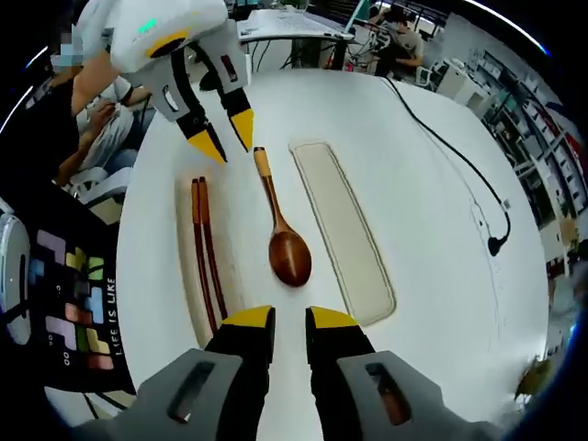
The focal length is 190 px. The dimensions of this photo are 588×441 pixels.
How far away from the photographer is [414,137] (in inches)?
11.74

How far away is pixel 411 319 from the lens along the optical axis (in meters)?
0.169

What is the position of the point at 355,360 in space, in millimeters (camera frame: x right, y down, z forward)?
(24, 52, 56)

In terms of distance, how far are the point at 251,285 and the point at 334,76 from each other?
0.488 metres

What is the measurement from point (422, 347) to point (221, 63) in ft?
1.139

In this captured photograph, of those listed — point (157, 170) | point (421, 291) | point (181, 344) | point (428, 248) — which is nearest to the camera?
point (181, 344)

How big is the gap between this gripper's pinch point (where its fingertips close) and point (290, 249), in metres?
0.064

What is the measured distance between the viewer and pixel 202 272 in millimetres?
180

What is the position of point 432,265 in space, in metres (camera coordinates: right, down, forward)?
(0.181, 0.058, 0.196)

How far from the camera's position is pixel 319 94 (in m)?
0.328

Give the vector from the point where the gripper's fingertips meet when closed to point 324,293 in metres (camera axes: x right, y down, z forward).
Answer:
(0.022, 0.017, 0.054)

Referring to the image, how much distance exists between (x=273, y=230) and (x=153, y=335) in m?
0.189

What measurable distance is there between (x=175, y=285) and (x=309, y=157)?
22.9 centimetres

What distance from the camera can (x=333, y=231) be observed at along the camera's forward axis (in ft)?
0.687

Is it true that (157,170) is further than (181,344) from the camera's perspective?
Yes

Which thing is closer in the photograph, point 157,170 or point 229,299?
point 229,299

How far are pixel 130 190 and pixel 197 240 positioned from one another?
163 millimetres

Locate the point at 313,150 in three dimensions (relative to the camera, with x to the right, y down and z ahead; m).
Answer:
(0.031, -0.099, 0.258)

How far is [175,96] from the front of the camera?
0.113m

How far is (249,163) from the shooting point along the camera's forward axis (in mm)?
243

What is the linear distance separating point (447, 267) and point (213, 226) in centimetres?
30.6

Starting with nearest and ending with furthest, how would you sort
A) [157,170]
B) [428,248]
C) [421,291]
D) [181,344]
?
[181,344], [421,291], [428,248], [157,170]

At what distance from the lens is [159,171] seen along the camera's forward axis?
23.5 centimetres

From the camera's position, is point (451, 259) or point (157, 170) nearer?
point (451, 259)

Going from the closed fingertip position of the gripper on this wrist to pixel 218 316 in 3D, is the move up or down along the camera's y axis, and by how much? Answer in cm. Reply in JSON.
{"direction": "down", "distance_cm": 4.0}

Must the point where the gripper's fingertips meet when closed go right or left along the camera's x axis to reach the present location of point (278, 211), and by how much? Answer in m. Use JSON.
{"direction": "left", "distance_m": 0.025}

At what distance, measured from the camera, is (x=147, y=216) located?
0.673ft
